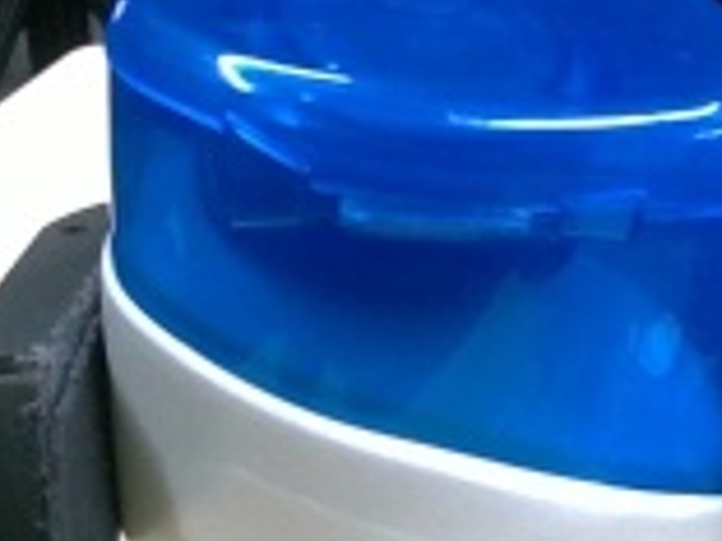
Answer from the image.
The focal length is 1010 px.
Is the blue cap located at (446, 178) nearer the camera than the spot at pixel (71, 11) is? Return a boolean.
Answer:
true
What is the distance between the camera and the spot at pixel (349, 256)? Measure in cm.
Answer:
Estimated at 6.6 centimetres.
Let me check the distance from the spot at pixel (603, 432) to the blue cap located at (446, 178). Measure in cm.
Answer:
Estimated: 2.3 centimetres.
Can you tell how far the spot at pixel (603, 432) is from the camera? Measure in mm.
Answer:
It's about 73 millimetres away.
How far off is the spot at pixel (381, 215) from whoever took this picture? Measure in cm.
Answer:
Close to 6.5 centimetres.
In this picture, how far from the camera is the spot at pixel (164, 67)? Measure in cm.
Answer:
6.8 centimetres or so.
